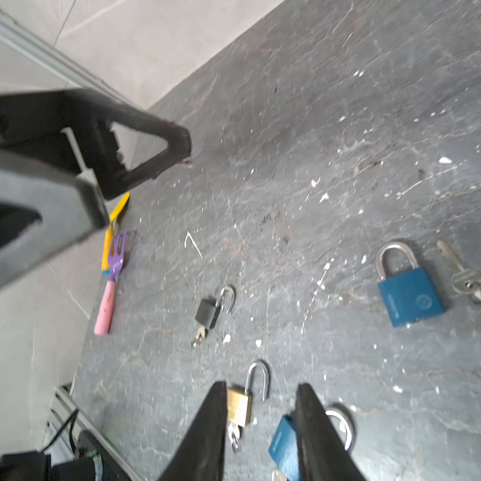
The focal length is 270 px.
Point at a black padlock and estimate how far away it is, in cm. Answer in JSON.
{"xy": [210, 308], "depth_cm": 35.7}
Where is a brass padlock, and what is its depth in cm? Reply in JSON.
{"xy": [239, 399], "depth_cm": 28.9}
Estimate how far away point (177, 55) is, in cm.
62.5
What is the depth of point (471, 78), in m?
0.231
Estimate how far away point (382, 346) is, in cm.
22.2
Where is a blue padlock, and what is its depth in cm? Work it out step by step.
Pixel: (410, 296)
Opposite edges: (391, 242), (419, 319)
Size in the image = sqrt((419 - 391)^2 + (319 - 242)^2) = 82 px
Real size: about 6.4 cm
Depth = focal length * real size / size in the image = 270 * 6.4 / 82 = 21.1 cm
